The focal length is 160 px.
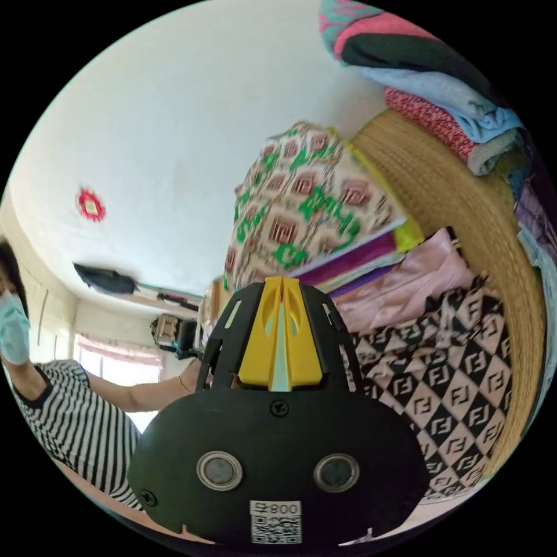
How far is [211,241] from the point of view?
1.010m

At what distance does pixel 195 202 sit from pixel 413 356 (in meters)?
1.018

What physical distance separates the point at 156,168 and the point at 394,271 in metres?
0.977

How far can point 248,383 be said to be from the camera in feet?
0.193

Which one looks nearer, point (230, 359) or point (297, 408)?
point (297, 408)

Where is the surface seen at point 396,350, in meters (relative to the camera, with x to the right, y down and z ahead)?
(0.207, 0.122, 0.229)

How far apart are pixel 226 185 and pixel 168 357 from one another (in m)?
3.702

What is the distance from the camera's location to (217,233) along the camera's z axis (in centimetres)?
95.9

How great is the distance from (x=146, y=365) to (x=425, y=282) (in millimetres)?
4115

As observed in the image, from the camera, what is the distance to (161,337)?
7.677 ft

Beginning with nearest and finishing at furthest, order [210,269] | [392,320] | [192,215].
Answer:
1. [392,320]
2. [192,215]
3. [210,269]

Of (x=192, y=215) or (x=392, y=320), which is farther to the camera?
(x=192, y=215)

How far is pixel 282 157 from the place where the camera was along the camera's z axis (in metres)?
0.332

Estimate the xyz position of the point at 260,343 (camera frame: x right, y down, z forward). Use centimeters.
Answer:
(-0.9, 2.9, 7.3)

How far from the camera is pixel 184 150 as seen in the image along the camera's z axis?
474mm

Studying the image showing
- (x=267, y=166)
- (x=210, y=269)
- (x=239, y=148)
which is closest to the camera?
(x=267, y=166)

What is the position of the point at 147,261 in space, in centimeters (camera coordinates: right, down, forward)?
(-115.5, -17.8, 113.1)

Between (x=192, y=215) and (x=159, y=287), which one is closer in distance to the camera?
(x=192, y=215)

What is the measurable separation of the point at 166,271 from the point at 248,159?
4.092ft

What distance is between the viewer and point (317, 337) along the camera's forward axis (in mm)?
75

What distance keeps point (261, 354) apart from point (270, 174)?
408mm

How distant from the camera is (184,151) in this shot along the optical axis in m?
0.478

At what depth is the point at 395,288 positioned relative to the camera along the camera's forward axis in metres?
0.269
